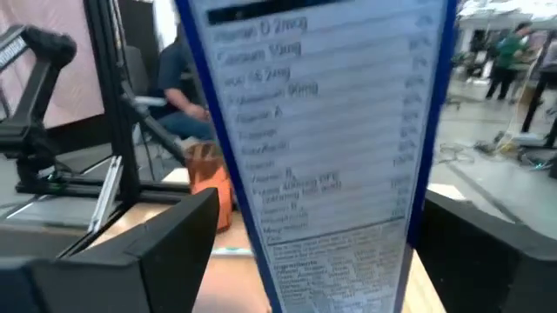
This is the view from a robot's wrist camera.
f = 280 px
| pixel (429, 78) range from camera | 64mm |
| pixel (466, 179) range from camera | 2693mm |
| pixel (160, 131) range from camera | 561mm |
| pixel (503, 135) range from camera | 3505mm |
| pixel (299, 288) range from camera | 96mm |
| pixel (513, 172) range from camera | 2863mm |
